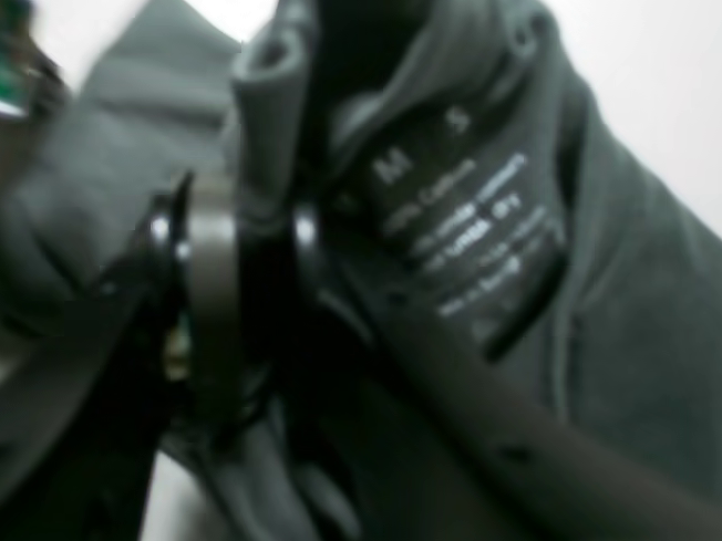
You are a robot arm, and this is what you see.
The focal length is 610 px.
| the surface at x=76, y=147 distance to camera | 22.8 cm. |
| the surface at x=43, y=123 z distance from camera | 23.9 cm. |
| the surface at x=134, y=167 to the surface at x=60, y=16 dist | 8.4 cm. |
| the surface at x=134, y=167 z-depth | 22.9 cm. |
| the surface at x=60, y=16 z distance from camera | 24.3 cm. |
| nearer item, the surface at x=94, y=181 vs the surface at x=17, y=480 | The surface at x=17, y=480. |
